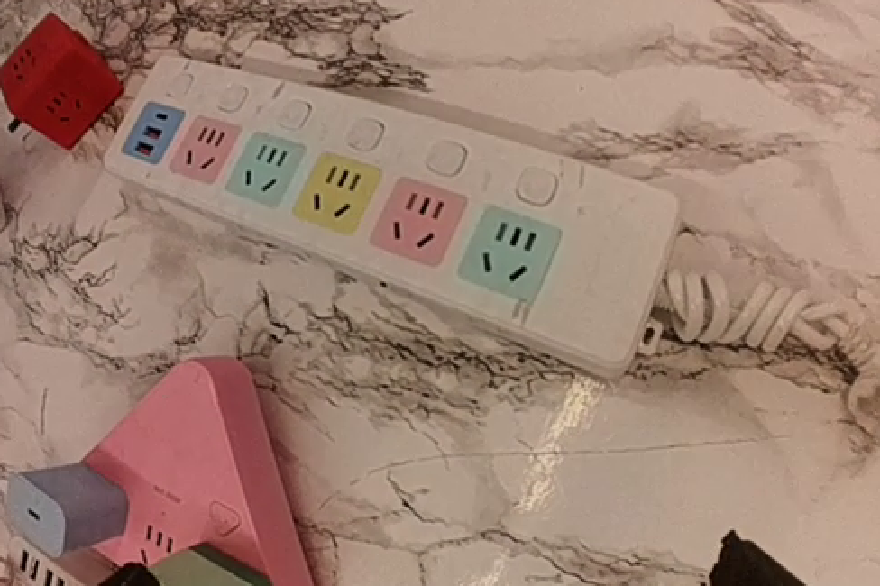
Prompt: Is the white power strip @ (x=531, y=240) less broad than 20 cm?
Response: yes

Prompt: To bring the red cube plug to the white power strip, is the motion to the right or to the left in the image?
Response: right

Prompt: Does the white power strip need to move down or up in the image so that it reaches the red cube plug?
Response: up

